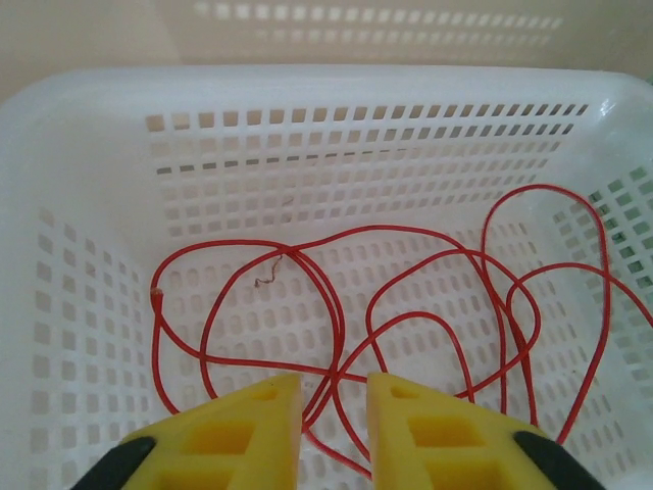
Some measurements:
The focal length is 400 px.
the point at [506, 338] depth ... 25.5cm
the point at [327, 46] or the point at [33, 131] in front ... The point at [33, 131]
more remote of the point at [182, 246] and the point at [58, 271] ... The point at [182, 246]
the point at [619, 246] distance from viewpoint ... 25.7cm
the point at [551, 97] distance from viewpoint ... 22.5cm
